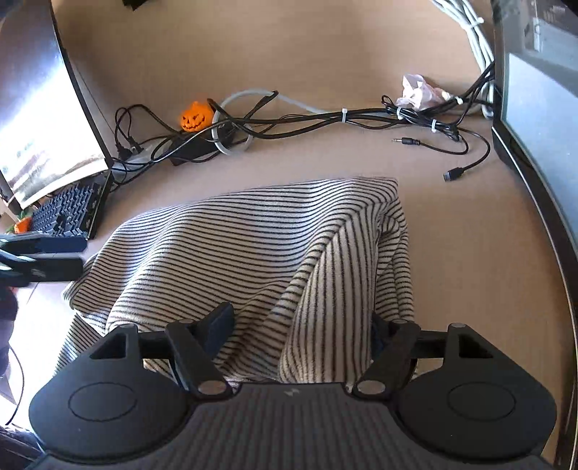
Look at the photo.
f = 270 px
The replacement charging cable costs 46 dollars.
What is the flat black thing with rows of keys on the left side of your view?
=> It is a keyboard.
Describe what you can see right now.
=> I see a striped piece of fabric heaped on a tan table in front of my dark gripper, with tangled cables along the back, a keyboard on the left and parts of screens at the sides.
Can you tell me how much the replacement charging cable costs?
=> It costs 46 dollars.
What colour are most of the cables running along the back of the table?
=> Most of them are black.
Does the small plastic pumpkin at 195,116 lie farther from the camera than the soft knit garment at 260,246? Yes or no?
=> yes
depth of the tan tabletop at 289,47
Use inches.
=> 11.6
